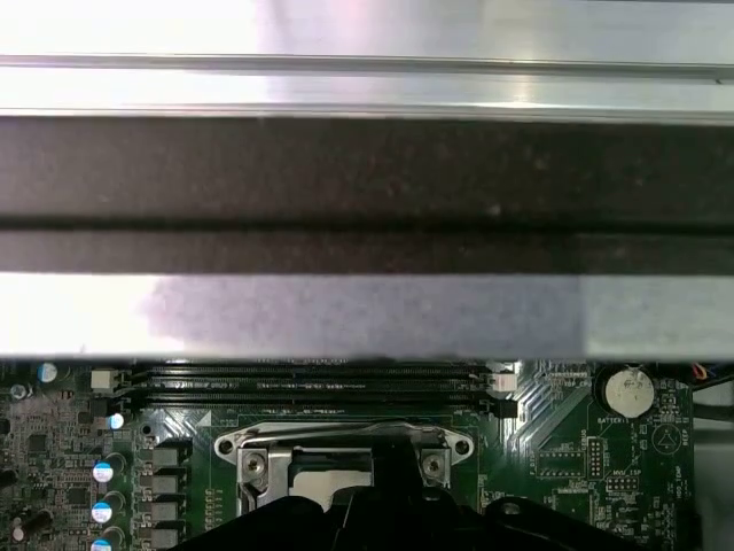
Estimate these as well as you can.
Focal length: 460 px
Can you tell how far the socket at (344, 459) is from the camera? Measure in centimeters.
17.5 cm
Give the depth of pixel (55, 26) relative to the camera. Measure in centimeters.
20.5 cm
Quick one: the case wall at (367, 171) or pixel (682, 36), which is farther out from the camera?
pixel (682, 36)
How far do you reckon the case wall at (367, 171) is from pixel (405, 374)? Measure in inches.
6.1 in
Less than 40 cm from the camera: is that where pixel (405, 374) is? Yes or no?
yes
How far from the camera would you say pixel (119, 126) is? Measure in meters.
0.033 m
